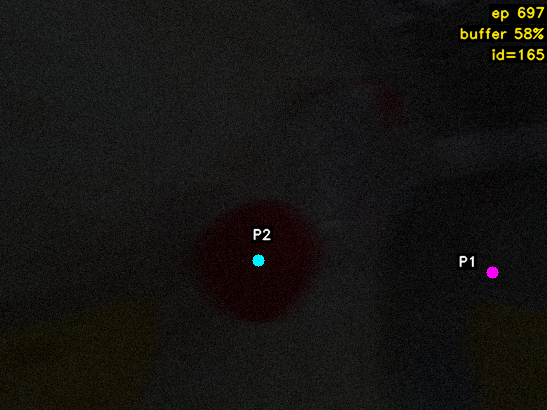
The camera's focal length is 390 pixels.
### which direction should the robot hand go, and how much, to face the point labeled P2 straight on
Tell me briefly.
14 millimeters left and 9 millimeters up.

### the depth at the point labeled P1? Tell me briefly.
Roughly 229 millimeters from the viewpoint.

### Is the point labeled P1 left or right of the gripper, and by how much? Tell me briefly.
Approximately 108 millimeters right.

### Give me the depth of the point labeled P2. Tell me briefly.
99 millimeters, roughly.

